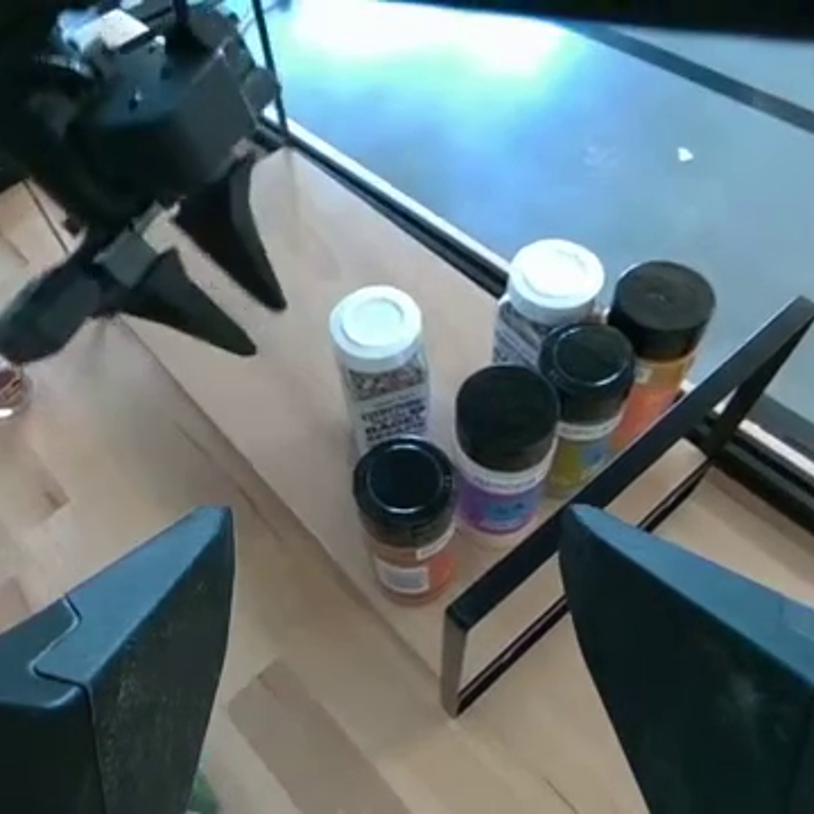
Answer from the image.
Taking the black-lidded jar at (507,410) as the reference point, is the white-lidded jar at (376,324) to the right or to the left in the picture? Return JSON.
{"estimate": "left"}
Is the width of the black-lidded jar at (507,410) under 85 millimetres? Return JSON.
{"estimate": true}
